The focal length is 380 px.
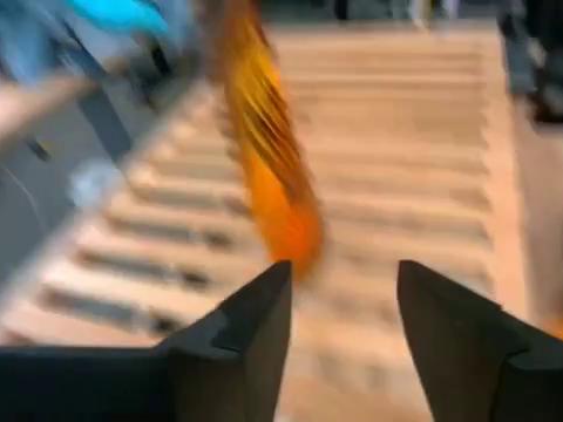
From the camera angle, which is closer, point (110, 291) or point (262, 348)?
point (262, 348)

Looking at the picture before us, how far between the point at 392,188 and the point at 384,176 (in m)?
0.012

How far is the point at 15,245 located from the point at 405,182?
223.0 centimetres

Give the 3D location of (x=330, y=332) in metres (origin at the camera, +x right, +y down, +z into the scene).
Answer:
(0.021, 0.051, 0.158)

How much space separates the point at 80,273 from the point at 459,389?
0.645 ft

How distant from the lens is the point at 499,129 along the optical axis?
244mm

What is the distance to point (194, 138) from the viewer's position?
28.9cm

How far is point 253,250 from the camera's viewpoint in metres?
0.198

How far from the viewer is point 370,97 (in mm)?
296

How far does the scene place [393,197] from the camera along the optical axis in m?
0.213

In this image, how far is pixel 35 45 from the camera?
3.293 ft

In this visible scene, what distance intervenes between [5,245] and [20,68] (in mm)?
1333

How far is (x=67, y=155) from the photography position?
2.495 meters

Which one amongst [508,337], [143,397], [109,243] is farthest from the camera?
[109,243]

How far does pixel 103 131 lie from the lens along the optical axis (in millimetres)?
1567

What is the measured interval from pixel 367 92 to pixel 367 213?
0.460ft

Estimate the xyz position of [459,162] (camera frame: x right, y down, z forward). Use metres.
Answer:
(0.110, -0.030, 0.228)

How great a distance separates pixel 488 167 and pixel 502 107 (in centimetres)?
7.0

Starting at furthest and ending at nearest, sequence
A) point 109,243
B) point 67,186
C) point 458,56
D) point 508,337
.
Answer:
point 67,186 > point 458,56 > point 109,243 > point 508,337

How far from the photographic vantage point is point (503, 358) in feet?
0.180

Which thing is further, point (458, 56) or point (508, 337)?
point (458, 56)

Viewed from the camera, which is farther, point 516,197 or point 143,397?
point 516,197

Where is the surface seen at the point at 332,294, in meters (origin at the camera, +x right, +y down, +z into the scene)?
(0.024, 0.038, 0.173)
